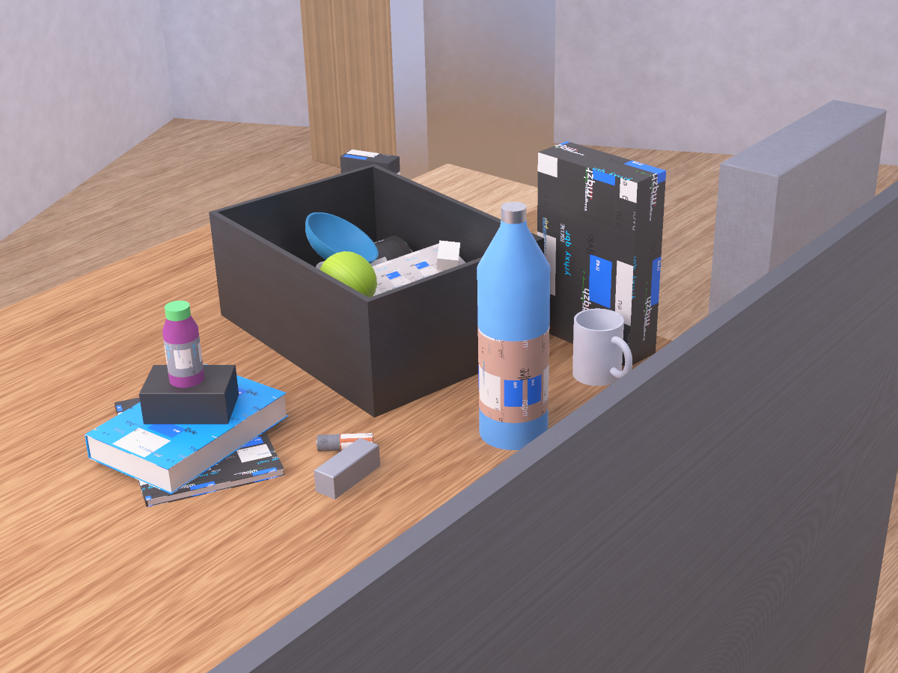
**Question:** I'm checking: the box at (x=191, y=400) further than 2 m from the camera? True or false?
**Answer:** False.

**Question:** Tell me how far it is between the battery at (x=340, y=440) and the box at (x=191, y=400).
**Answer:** 0.19 m.

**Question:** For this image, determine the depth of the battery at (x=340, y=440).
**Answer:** 1.62 m.

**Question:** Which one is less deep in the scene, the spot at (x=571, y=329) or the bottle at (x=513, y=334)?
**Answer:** The bottle at (x=513, y=334).

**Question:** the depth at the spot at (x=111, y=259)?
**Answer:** 4.40 m.

